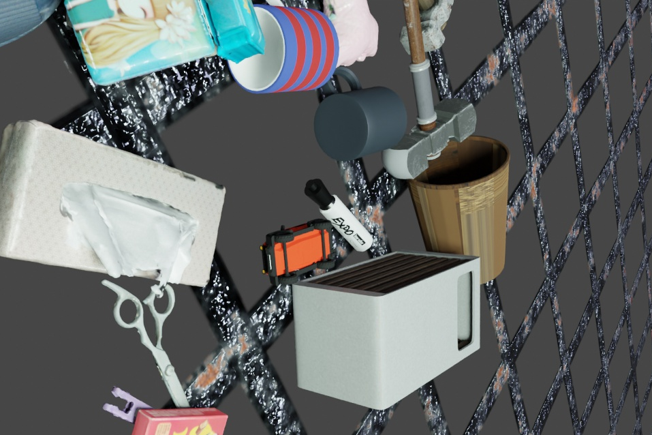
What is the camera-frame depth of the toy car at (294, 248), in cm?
63.2
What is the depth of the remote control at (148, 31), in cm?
48.4
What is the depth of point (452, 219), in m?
0.77
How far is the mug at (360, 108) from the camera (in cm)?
68.2
